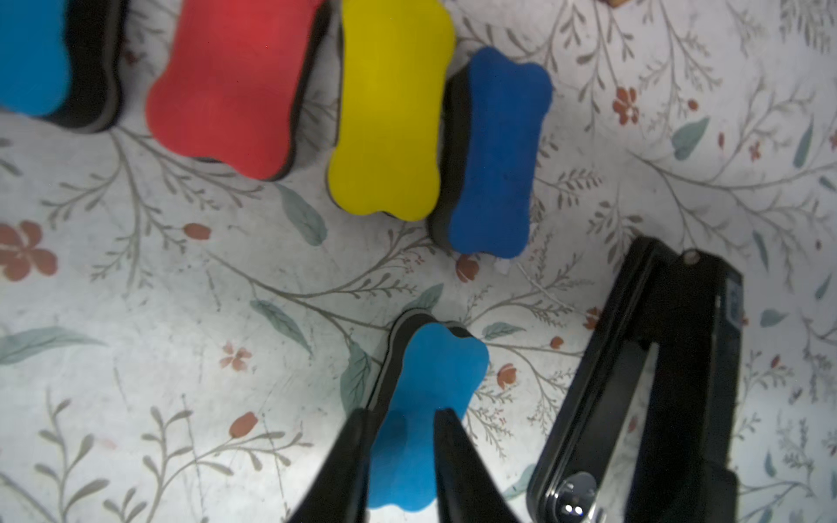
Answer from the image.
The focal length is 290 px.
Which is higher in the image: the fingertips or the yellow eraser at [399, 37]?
the yellow eraser at [399, 37]
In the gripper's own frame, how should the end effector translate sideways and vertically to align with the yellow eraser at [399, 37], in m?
left by 0.003 m; up by 0.105 m
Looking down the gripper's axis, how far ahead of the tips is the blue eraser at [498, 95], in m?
~0.059 m
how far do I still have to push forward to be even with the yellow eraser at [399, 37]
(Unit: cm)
~5.4 cm
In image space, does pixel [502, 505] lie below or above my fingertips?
below
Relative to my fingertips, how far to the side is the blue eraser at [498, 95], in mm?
right by 33 mm
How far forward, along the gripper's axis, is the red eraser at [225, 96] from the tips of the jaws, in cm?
~3.1 cm
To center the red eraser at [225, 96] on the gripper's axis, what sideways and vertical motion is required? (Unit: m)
left by 0.052 m; up by 0.088 m
